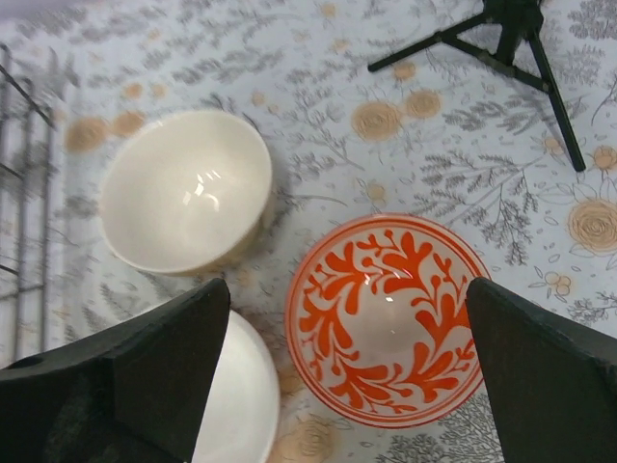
the point at (321, 104)/the point at (155, 137) farther from lens:
The point at (321, 104)
est. distance the point at (366, 198) to the point at (321, 104):
3.9 inches
sensor-to-point at (616, 110) distance:
11.7 inches
depth to the point at (366, 198):
12.4 inches
estimated depth of the point at (468, 168):
12.0 inches
the point at (493, 347) range from camera:
4.6 inches
the point at (383, 108) camera range:
13.5 inches
